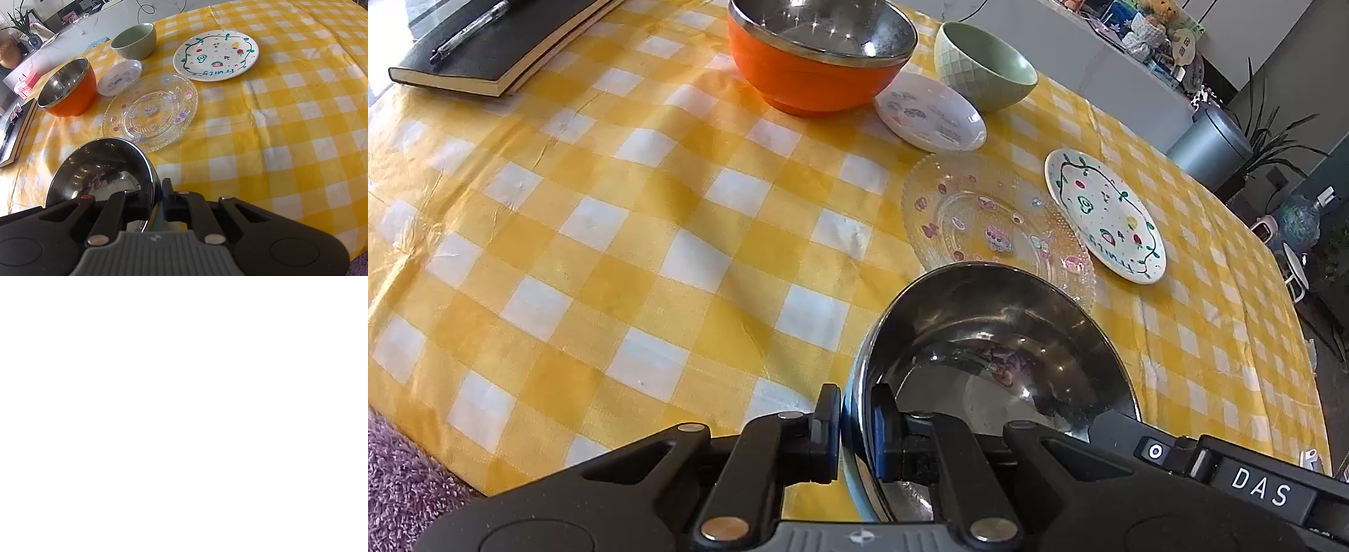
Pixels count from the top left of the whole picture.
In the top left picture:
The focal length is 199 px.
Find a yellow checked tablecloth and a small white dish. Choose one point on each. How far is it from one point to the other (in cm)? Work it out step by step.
Yellow checked tablecloth: at (279, 129), depth ≈ 19.5 cm
Small white dish: at (119, 77), depth ≈ 36.9 cm
Offset across the image ≈ 23.8 cm
Depth offset = 36.9 − 19.5 = 17.4 cm
Total distance = √(offset across the image² + depth offset²) = √(23.8² + 17.4²) = 29.5 cm
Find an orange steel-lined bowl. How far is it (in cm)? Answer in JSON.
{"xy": [70, 92], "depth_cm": 29.4}
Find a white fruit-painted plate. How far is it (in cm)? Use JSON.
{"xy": [216, 55], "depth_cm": 29.4}
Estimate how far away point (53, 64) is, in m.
1.649
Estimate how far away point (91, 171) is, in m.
0.182
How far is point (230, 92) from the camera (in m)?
0.250
